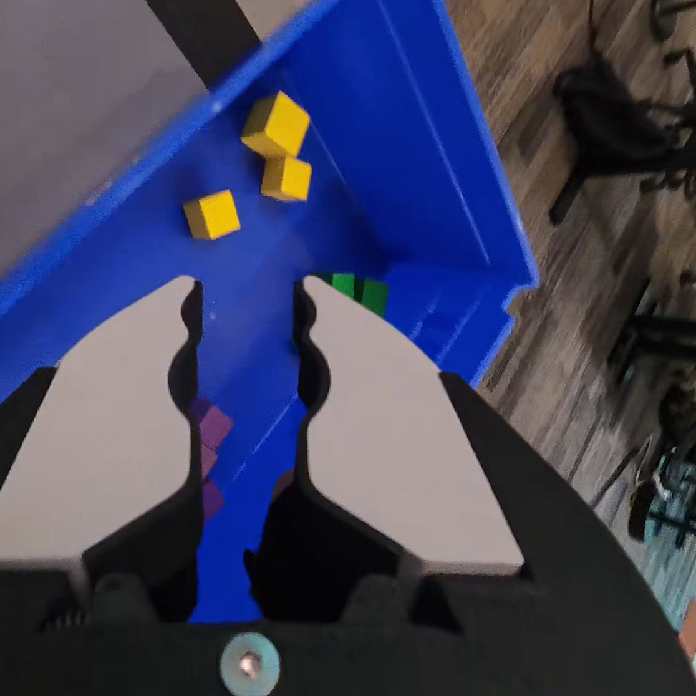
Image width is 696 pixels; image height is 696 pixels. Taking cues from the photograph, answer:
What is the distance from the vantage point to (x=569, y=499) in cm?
8.0

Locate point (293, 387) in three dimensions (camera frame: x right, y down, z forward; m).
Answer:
(-0.042, 0.025, 0.343)

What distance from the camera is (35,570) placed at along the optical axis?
57mm

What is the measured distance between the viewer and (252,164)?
0.286m

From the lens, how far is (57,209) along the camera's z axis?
214 millimetres

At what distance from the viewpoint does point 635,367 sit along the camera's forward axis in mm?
3120

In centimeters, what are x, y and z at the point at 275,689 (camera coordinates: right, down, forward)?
(-0.8, 3.3, 5.0)

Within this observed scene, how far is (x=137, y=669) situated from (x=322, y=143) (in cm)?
32.0

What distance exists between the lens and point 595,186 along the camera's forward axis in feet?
7.892

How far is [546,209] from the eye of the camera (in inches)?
83.91

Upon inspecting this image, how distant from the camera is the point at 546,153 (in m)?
2.055

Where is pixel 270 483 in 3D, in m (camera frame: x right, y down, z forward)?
(-0.051, 0.080, 0.306)

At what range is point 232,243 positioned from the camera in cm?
28.7
